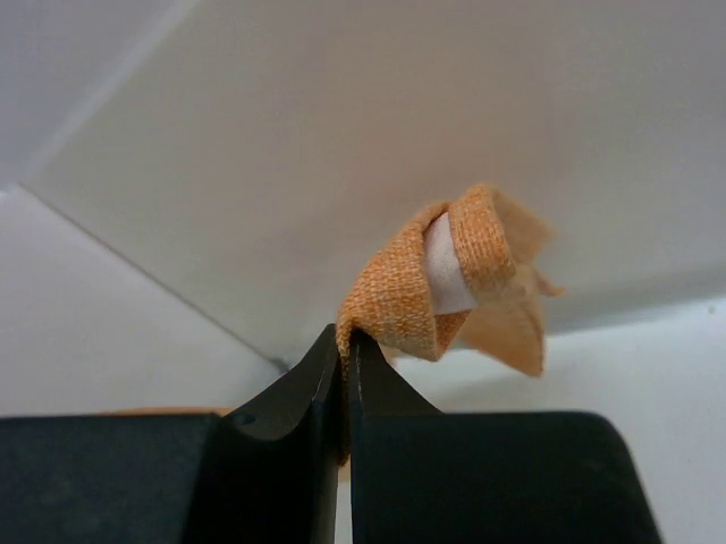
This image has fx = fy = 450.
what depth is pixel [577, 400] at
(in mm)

525

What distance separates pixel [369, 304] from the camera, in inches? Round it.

5

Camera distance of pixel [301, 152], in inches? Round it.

18

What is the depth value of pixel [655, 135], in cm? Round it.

36

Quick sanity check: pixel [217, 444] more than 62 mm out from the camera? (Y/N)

N

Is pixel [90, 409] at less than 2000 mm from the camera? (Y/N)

Y

